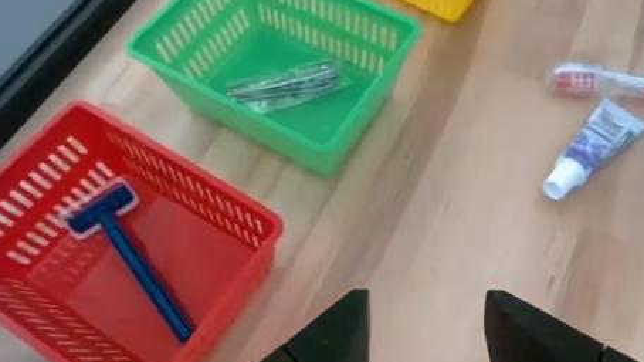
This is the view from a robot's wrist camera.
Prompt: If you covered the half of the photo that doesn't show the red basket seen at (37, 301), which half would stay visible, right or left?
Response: left

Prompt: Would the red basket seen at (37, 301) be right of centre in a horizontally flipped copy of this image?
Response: yes

